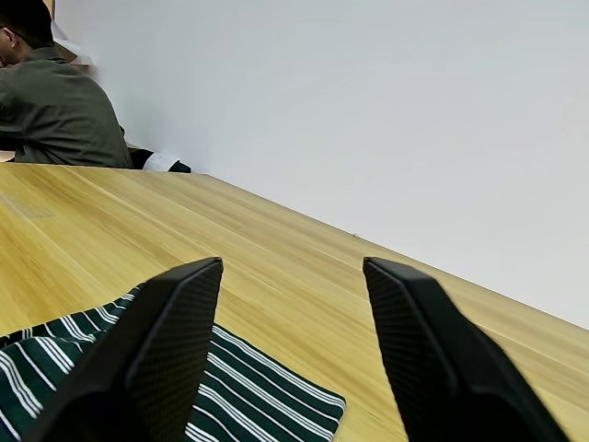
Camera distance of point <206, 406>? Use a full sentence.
Point <206, 406> has a depth from the camera of 9.6 in.
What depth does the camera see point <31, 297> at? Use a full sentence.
Relative to the camera, point <31, 297> sits at a depth of 12.5 in.
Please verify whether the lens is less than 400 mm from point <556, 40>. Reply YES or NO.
NO
